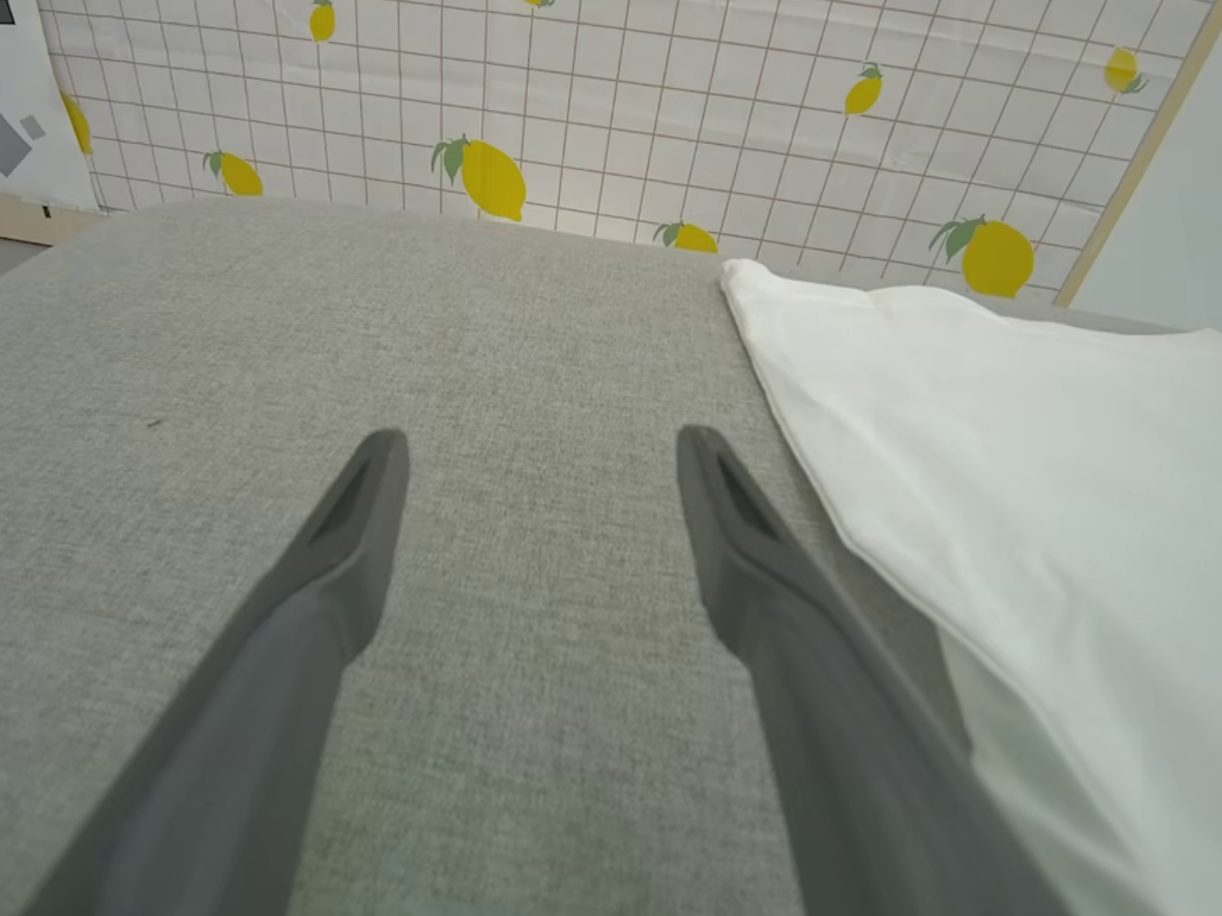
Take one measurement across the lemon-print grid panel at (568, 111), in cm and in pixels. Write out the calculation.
Actual span ≈ 126.1 cm
Edge pixels: (83, 111), (1176, 111)
Span in the image = 1176 - 83 = 1093 px
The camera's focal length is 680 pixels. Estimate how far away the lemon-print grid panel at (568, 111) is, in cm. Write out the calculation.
Distance = focal length * actual span / span in the image = 680 * 126.1 / 1093 = 78.5 cm
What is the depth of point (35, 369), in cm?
23.2
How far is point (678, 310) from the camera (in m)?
0.271
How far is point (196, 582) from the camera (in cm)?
15.9
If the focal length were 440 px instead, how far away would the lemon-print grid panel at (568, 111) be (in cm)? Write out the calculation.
Distance = focal length * actual span / span in the image = 440 * 126.1 / 1093 = 50.8 cm
